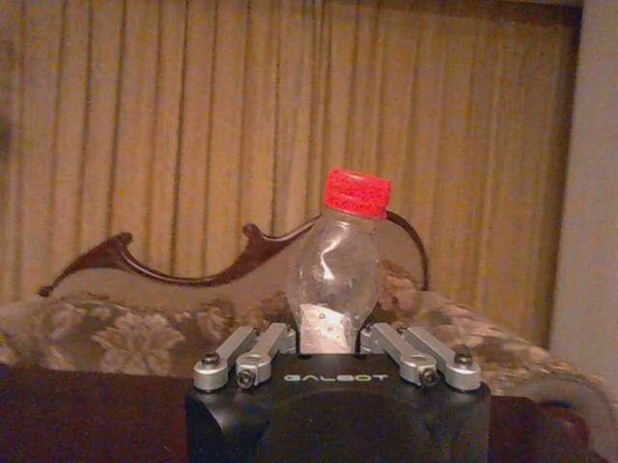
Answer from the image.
Operator: Does the camera see point (532, 170) from a shorter distance than point (21, 410)? Write 1 for yes and 0 for no.
Robot: 0
Operator: Tell me how far it is between point (350, 149) and point (98, 229). (in metres) Digits only.
Robot: 1.53
Operator: How distant is point (481, 287) from point (281, 78) in metres? Digits only.
Robot: 1.71
Operator: What is the depth value of point (481, 287) in metres? Digits only.
Robot: 2.26
Operator: Would you say point (338, 122) lies more than 4 meters from where the camera is? Write 1 for yes and 0 for no.
Robot: 0
